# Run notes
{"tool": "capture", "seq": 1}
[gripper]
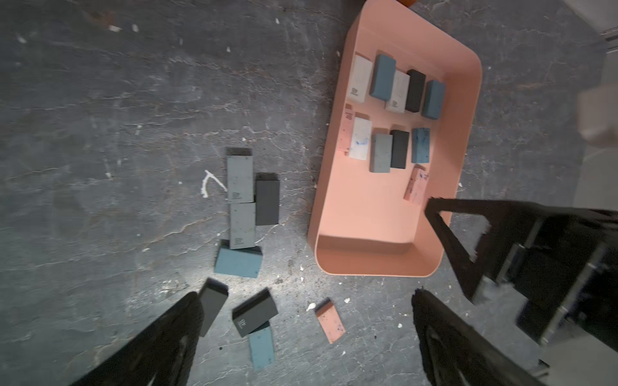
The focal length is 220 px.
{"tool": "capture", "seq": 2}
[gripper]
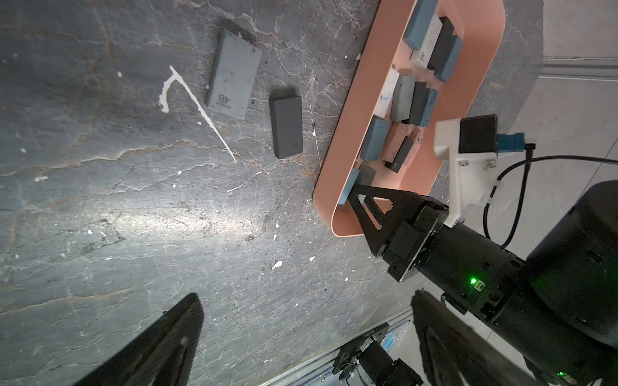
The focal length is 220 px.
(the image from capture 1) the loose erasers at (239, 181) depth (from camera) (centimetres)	21
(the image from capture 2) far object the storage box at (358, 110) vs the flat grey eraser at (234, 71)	storage box
